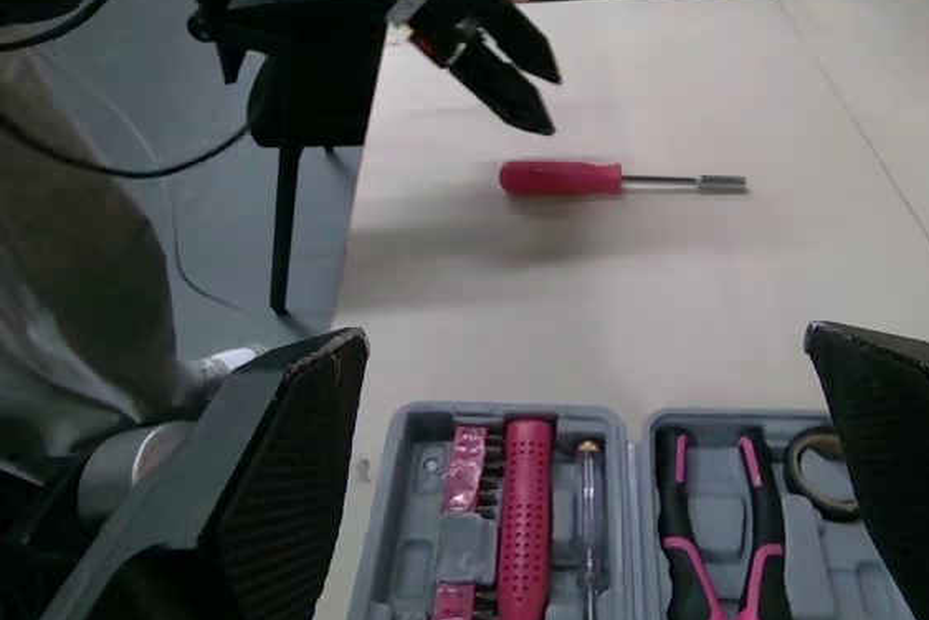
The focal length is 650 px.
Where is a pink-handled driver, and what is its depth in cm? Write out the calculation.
Location: (524, 534)
Endpoints: (500, 553), (550, 555)
Span in pixels = √((550 - 500)² + (555 - 553)²) = 50 px
True span ≈ 2.2 cm
Depth = focal length × true span / span in pixels = 650 × 2.2 / 50 = 28.6 cm
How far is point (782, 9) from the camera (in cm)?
65.3
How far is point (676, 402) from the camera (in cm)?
35.2
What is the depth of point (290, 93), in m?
0.98
